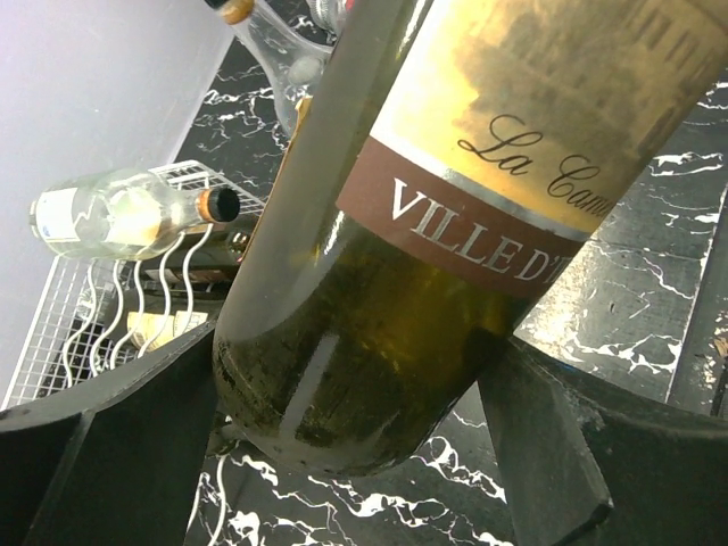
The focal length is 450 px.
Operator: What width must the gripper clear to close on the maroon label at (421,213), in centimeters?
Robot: 1.5 cm
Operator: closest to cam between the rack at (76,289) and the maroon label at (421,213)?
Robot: the maroon label
